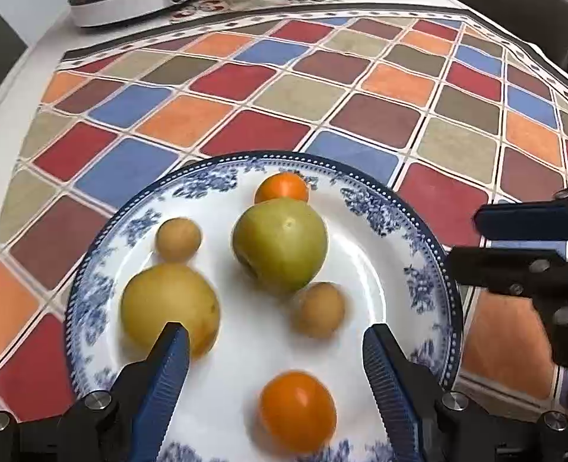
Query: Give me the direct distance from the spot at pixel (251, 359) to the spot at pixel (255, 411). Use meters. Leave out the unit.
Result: 0.027
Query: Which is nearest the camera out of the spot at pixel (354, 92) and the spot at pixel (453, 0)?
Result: spot at pixel (354, 92)
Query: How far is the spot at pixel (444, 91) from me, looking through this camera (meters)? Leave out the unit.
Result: 0.337
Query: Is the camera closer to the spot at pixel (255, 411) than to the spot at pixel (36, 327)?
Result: Yes
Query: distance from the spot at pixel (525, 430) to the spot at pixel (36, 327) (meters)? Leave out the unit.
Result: 0.245
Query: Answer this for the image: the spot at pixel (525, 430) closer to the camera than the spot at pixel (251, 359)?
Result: Yes
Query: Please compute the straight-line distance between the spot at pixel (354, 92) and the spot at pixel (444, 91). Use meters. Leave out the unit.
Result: 0.102
